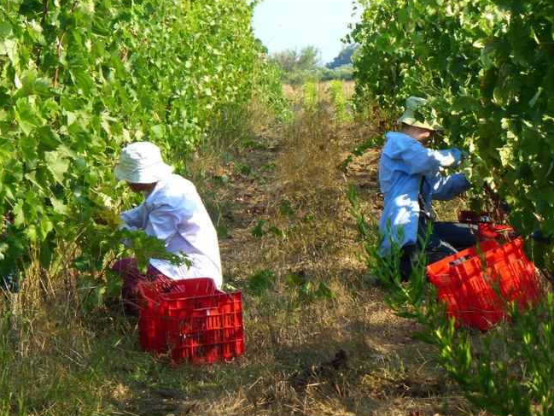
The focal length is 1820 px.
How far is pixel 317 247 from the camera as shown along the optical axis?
14.1 meters

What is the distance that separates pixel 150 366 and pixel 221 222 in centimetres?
751

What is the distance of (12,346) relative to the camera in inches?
303

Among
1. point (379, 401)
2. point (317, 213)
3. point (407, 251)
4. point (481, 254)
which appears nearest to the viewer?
point (481, 254)

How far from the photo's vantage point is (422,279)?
583 cm

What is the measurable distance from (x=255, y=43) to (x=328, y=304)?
87.0 feet

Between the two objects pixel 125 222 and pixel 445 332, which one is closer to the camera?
pixel 445 332

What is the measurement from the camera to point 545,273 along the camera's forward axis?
7.91 meters

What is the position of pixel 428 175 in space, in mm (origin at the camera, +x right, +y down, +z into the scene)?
(980, -209, 11696)

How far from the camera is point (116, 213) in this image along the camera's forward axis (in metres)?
11.9

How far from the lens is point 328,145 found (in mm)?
20550

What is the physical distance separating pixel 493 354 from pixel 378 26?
13814 mm

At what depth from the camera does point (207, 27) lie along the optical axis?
2282 cm

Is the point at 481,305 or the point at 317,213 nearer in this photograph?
the point at 481,305

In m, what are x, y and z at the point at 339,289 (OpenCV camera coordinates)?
(0.38, 0.50, 11.19)

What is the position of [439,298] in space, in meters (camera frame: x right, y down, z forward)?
(0.80, 0.45, 8.94)

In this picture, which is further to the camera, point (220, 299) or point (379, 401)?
point (220, 299)

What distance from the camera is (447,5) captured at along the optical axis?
1187cm

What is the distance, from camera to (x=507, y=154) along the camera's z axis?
744 cm

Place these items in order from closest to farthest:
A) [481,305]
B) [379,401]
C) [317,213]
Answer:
1. [379,401]
2. [481,305]
3. [317,213]

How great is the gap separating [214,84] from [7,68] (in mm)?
15069

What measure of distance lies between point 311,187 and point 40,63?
29.8 feet

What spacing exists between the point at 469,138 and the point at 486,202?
1.53 m
